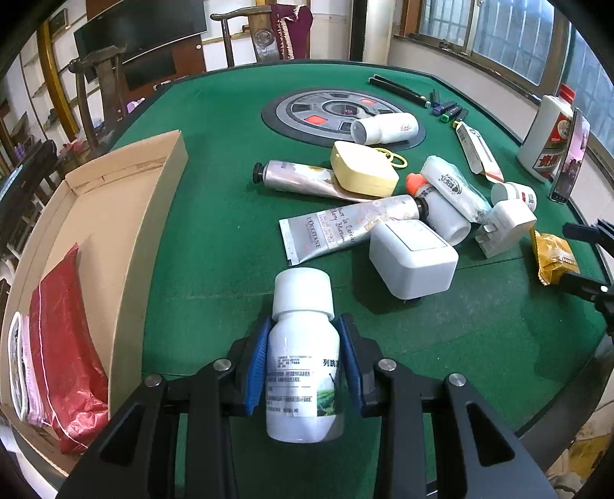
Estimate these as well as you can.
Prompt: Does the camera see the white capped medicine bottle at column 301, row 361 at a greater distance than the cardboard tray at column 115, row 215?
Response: no

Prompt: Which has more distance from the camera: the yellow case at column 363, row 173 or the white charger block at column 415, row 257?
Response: the yellow case

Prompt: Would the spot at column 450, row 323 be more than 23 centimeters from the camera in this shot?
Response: no

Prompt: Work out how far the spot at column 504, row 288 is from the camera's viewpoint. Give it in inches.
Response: 5.5 inches

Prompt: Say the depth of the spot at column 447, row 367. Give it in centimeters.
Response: 11.3 centimeters

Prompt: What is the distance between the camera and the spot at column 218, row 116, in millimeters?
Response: 285 millimeters

